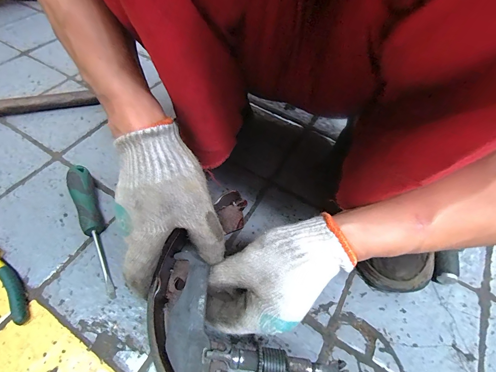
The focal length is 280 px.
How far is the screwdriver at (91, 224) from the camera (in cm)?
35.5
